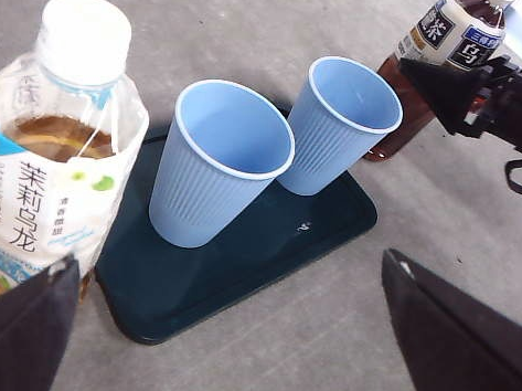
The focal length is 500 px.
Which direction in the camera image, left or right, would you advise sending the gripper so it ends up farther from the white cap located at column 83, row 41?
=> Right
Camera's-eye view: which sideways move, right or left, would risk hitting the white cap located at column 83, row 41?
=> Left
